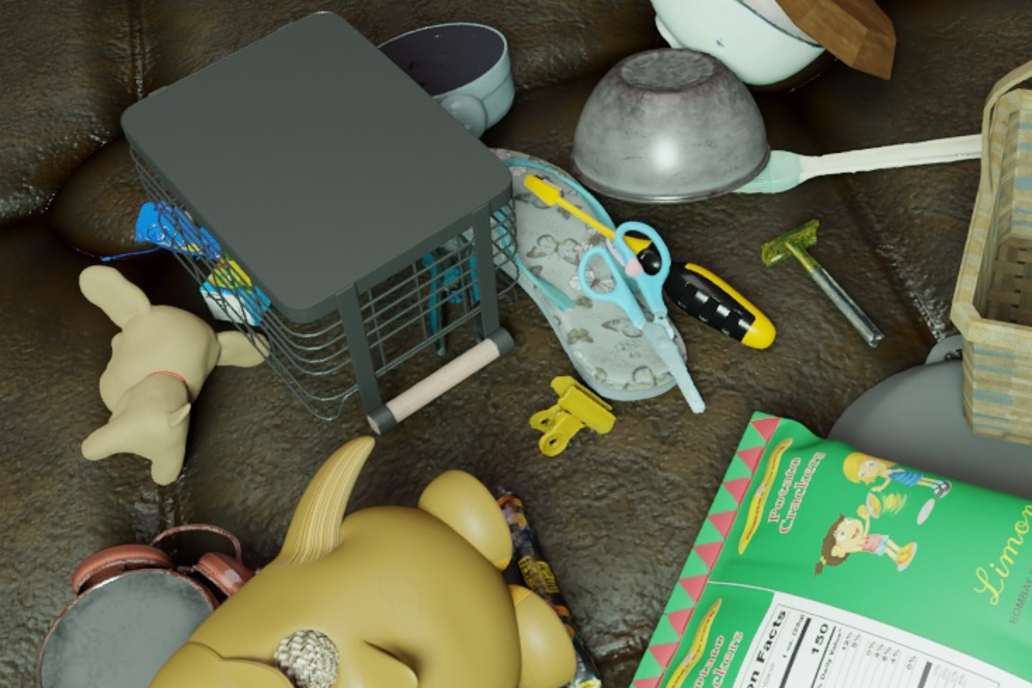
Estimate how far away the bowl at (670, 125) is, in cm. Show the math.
Edge pixels: (572, 146), (770, 146)
Actual span parallel to the image plane ≈ 14.1 cm
Apparent span = 770 − 572 = 198 px
Focal length ≈ 1290 px
Depth = focal length × actual span ÷ apparent span = 1290 × 14.1 ÷ 198 = 91.9 cm
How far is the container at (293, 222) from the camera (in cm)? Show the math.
Edge pixels: (193, 72), (490, 363)
Actual span parallel to the image plane ≈ 26.7 cm
Apparent span = √((490 − 193)² + (363 − 72)²) = 416 px
Depth = focal length × actual span ÷ apparent span = 1290 × 26.7 ÷ 416 = 82.8 cm
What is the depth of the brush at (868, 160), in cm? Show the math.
Edge pixels: (760, 172), (979, 155)
Actual span parallel to the image plane ≈ 15.8 cm
Apparent span = √((979 − 760)² + (172 − 155)²) = 220 px
Depth = focal length × actual span ÷ apparent span = 1290 × 15.8 ÷ 220 = 92.6 cm
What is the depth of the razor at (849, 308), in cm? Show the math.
Edge pixels: (803, 224), (874, 348)
Actual span parallel to the image plane ≈ 9.4 cm
Apparent span = √((874 − 803)² + (348 − 224)²) = 143 px
Depth = focal length × actual span ÷ apparent span = 1290 × 9.4 ÷ 143 = 84.8 cm
